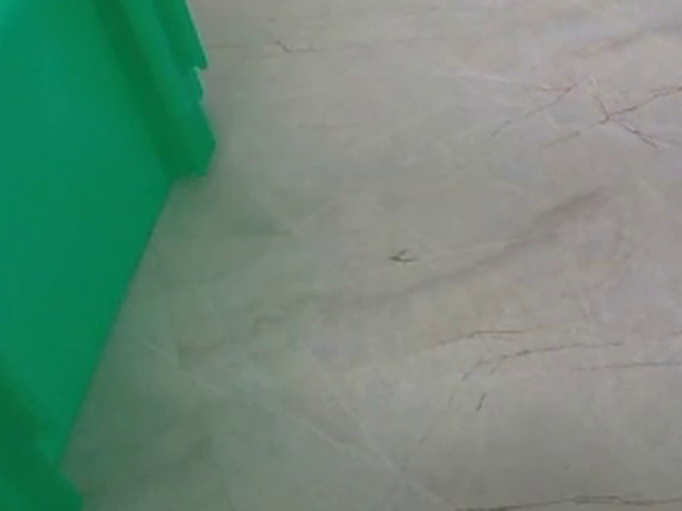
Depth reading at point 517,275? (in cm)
19.6 cm

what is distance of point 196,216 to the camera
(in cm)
22.3 cm

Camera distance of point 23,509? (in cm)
15.8 cm

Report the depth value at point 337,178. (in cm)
22.2 cm

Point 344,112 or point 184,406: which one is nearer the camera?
point 184,406

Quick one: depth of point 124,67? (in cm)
19.5 cm

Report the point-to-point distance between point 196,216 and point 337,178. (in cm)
3.3 cm

